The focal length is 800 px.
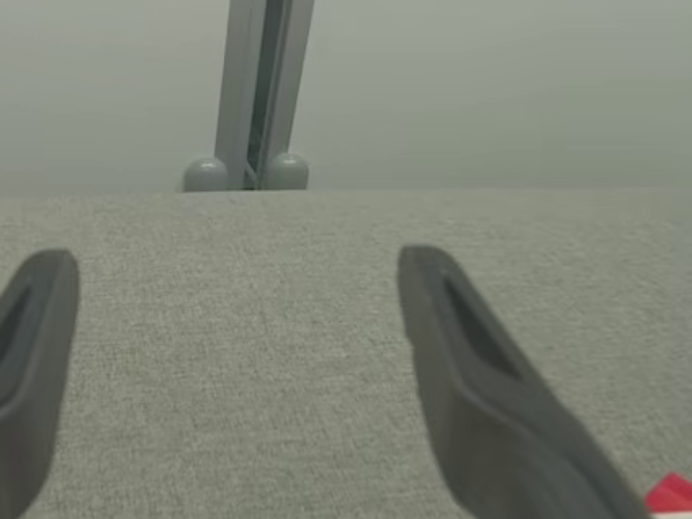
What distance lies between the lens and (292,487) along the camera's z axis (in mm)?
248

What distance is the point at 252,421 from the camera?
0.267 m

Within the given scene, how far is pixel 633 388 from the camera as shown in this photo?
0.321m

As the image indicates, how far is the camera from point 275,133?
28.01 inches

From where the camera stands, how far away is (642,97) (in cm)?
80.0

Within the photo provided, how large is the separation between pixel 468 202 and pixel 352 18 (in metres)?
0.284

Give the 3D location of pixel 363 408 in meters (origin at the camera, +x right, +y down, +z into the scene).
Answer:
(0.006, 0.052, 0.282)

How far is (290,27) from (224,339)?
420 millimetres

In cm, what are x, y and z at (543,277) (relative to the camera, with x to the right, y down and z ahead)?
(9.1, 0.8, 38.3)

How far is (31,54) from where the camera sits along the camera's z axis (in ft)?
1.944

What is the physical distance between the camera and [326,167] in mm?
747

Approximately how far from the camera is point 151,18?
0.607 metres

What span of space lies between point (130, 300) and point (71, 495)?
10.0 centimetres

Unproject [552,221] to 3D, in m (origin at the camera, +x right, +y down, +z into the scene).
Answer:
(0.110, -0.020, 0.442)

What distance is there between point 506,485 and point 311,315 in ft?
0.816

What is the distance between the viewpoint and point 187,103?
0.659 metres
